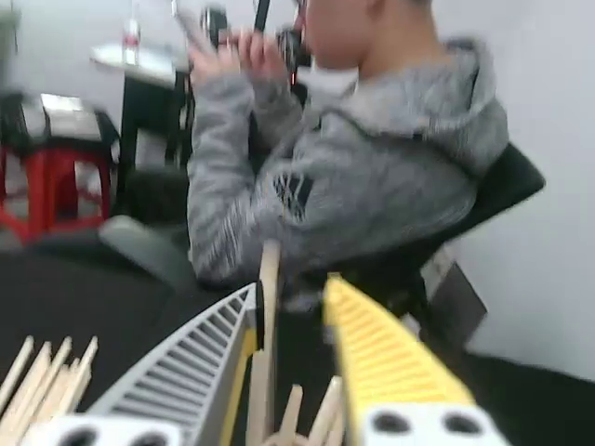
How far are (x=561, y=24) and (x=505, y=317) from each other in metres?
0.876

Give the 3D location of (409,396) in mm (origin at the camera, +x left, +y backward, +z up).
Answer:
(-24, -83, -35)

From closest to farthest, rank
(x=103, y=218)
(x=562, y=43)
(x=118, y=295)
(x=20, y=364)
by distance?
(x=20, y=364) < (x=118, y=295) < (x=562, y=43) < (x=103, y=218)

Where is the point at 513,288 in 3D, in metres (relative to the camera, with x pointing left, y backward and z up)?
(-0.676, -1.268, -0.210)

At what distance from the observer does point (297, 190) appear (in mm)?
481

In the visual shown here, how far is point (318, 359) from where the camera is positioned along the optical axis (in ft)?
1.424

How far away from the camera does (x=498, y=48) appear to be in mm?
1493

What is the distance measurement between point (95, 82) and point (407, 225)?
1.752 m

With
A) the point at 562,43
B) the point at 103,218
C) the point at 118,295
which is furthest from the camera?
the point at 103,218

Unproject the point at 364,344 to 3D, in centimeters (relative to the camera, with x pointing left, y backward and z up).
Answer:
(-1.8, -10.0, -3.0)

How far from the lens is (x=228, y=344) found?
9.9 centimetres

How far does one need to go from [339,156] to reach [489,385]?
302mm

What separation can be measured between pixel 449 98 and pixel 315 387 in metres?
0.330

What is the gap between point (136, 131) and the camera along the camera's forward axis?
5.435ft

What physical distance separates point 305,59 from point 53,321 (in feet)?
2.838

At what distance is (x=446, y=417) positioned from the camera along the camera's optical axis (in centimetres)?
7.4

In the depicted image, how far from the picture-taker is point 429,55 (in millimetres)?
511

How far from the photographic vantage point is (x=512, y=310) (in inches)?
49.44

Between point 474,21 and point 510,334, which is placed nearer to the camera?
point 510,334

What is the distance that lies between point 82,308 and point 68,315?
0.015 metres

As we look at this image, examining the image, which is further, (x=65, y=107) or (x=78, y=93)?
(x=78, y=93)

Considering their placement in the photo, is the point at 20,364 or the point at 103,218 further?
the point at 103,218

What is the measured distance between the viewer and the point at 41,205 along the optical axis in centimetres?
134.9
